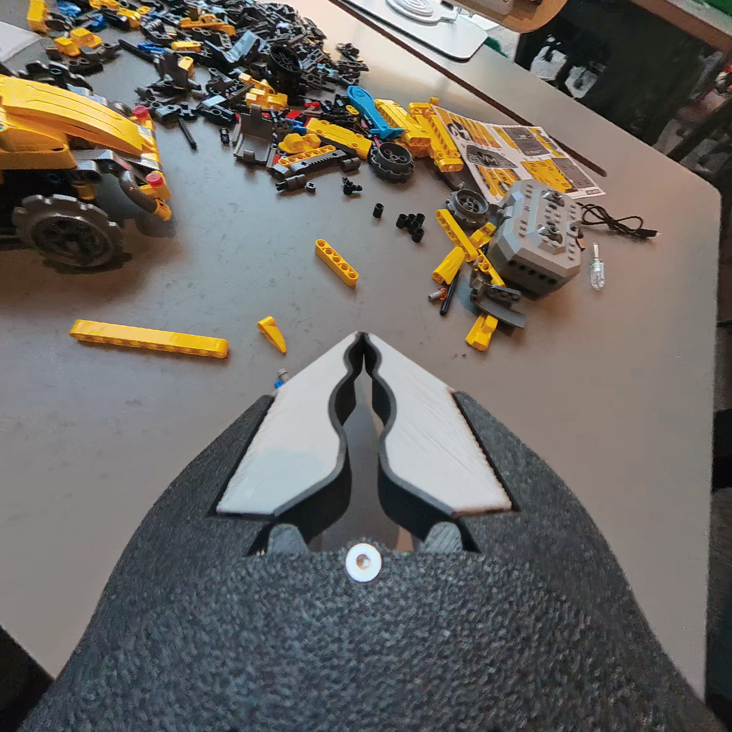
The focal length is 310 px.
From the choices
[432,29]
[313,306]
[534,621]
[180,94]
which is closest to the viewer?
[534,621]

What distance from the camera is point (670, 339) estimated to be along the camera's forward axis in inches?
10.40

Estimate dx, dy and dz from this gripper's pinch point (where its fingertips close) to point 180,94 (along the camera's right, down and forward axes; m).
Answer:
(-0.151, -0.208, 0.099)

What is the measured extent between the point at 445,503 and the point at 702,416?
290mm

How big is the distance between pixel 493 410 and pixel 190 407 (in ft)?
0.566

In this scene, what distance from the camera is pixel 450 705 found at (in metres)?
0.038

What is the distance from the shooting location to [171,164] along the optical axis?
0.723 feet

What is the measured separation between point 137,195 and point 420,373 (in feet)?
0.592

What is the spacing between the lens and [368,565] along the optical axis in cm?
5.4

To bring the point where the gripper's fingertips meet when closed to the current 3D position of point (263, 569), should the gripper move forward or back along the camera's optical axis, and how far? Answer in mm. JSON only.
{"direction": "back", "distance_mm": 102}

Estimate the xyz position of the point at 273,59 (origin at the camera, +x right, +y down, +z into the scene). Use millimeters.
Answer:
(-79, -262, 262)

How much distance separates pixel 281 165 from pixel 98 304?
16.1 centimetres

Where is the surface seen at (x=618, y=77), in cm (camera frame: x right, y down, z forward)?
(105.4, -120.6, 128.2)

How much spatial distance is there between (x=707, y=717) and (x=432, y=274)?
220mm

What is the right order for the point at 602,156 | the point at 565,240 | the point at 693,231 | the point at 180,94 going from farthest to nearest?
the point at 602,156, the point at 693,231, the point at 180,94, the point at 565,240

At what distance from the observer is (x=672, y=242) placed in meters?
0.343

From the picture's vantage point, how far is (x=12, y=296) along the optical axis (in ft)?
0.511

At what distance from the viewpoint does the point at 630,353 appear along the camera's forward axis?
9.66 inches

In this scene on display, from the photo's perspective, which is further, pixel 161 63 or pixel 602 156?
pixel 602 156

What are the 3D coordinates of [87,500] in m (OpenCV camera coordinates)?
(-0.116, 0.056, 0.128)

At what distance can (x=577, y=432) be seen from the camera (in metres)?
0.200

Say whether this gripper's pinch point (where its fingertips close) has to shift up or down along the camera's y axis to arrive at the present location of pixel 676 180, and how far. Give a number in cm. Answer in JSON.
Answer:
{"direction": "up", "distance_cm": 24.0}

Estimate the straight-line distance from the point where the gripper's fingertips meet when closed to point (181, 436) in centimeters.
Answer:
10.0

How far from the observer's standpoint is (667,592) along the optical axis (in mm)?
166

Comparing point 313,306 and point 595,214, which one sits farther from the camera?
point 595,214

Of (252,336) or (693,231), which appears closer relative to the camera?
(252,336)

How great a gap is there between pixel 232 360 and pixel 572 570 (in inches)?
6.41
